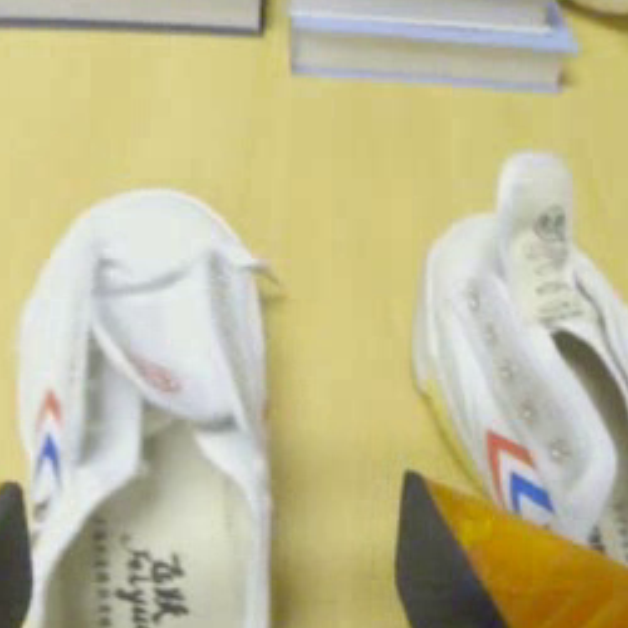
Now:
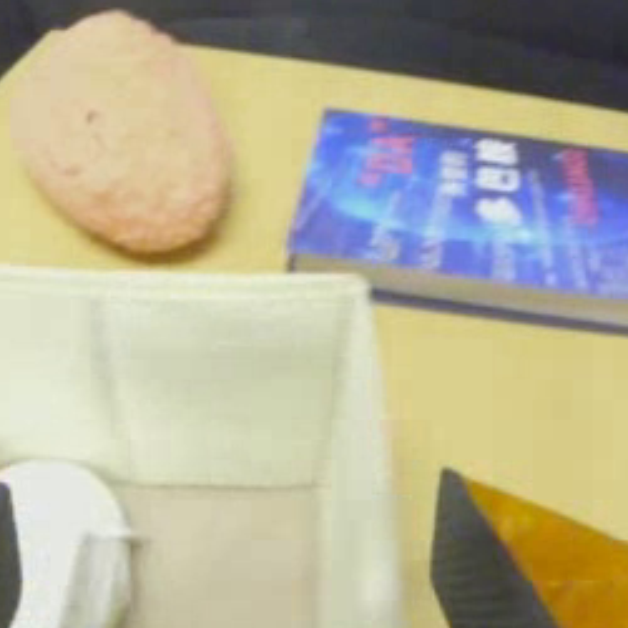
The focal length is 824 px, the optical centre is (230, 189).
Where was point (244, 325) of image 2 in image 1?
out of view
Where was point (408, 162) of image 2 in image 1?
out of view
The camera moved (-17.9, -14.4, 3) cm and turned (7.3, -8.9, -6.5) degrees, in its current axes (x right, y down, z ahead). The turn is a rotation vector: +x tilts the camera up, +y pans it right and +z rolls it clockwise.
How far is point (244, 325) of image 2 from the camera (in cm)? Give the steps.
Same point in image 1: out of view, so can't triangulate
Depth ≈ 28.6 cm
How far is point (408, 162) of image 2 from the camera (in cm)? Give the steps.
Same point in image 1: out of view, so can't triangulate
Depth ≈ 54.9 cm
